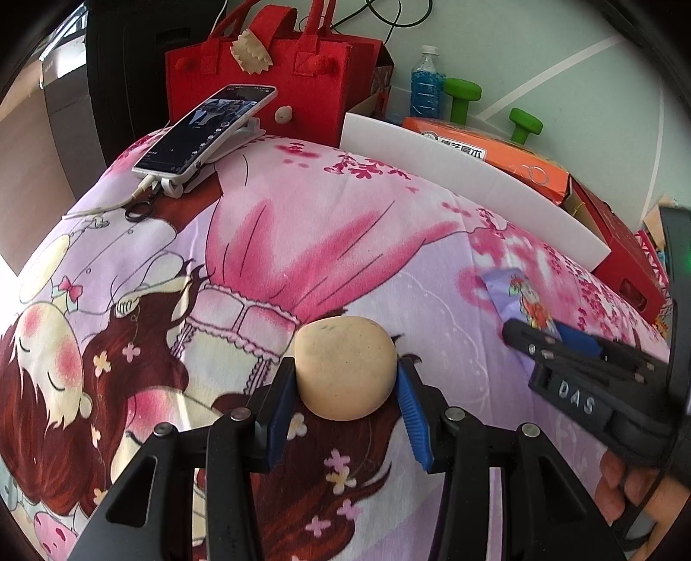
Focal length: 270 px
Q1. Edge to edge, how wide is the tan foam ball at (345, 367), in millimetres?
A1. 44

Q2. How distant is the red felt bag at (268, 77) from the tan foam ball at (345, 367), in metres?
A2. 0.343

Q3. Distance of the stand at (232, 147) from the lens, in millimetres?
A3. 220

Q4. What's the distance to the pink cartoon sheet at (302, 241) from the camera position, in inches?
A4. 6.6

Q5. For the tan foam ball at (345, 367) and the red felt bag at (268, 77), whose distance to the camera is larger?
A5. red felt bag

